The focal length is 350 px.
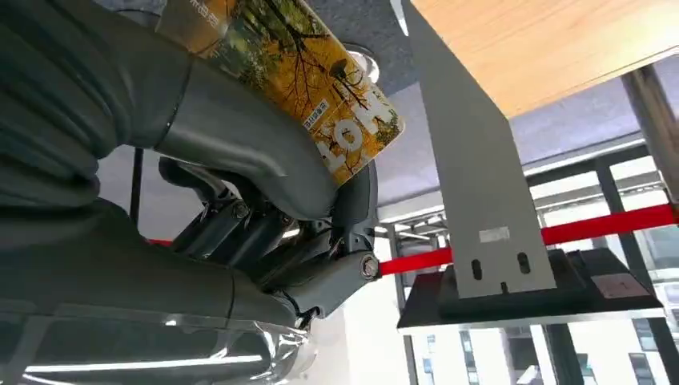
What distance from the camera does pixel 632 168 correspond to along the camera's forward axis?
2835 mm

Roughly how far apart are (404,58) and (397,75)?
0.105m

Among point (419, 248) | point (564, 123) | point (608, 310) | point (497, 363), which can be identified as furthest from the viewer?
point (419, 248)

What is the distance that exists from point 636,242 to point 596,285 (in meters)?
2.662

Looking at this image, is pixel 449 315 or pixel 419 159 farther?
pixel 419 159

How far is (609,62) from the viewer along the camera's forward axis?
37.5 centimetres

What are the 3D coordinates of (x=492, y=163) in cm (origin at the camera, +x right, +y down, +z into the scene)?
(39.1, -8.3, 88.5)

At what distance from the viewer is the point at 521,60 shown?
0.357m

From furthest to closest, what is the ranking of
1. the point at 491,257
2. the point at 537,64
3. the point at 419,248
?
the point at 419,248 > the point at 491,257 > the point at 537,64

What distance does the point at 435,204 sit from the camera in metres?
3.323

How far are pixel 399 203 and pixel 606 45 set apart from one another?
10.803 feet

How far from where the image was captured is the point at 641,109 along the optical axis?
2.743 feet

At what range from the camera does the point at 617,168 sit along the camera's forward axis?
2.889 meters

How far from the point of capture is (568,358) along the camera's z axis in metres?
2.721

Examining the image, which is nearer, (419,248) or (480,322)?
(480,322)

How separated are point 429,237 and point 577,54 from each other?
12.162 feet

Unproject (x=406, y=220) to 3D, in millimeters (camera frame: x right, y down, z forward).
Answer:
(714, 277, 3770)

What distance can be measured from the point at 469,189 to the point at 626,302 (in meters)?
0.388

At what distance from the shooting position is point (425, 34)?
1141 mm

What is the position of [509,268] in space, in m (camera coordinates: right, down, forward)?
(0.384, 0.166, 0.783)

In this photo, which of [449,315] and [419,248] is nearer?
[449,315]

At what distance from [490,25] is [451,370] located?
349.0 cm

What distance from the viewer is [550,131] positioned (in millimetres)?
2404
